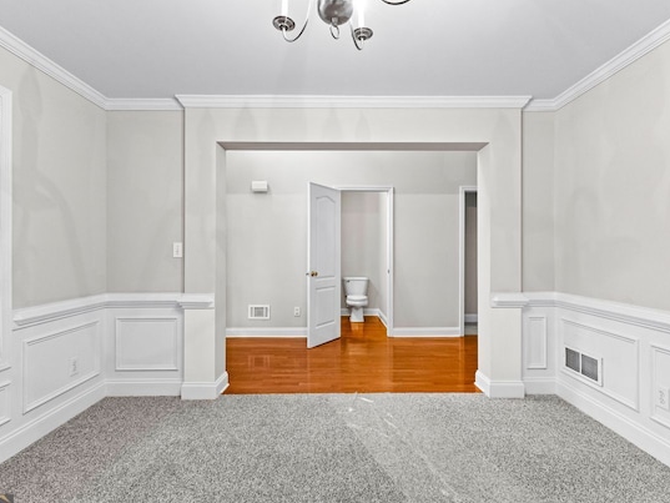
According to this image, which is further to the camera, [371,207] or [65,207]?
[371,207]

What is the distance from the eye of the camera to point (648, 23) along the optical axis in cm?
221

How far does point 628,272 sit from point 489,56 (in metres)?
1.69

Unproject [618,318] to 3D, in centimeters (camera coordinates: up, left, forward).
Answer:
(-46, -191, 263)

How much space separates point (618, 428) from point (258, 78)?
3.50 m

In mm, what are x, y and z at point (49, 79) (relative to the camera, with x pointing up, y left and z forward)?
(1183, 1964, 2680)

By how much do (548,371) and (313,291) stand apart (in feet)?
8.83

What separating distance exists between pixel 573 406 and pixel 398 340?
2392mm

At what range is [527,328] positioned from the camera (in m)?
3.33

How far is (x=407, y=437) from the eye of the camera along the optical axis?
8.35 ft

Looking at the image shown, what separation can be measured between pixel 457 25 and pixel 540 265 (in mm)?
2097

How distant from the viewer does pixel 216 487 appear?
2014mm

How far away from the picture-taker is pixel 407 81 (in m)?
2.94

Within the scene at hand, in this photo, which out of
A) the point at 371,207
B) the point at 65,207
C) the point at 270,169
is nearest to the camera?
the point at 65,207

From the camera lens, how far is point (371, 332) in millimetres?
5735

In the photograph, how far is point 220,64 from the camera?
8.80 feet

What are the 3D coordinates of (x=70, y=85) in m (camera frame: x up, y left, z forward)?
(1.21, 1.93, 2.85)

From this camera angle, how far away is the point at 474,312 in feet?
21.2

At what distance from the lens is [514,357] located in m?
3.28

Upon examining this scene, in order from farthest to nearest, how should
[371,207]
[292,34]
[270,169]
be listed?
[371,207], [270,169], [292,34]

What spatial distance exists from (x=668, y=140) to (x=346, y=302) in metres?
5.13

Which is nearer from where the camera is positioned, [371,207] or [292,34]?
[292,34]

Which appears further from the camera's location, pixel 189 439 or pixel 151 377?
pixel 151 377
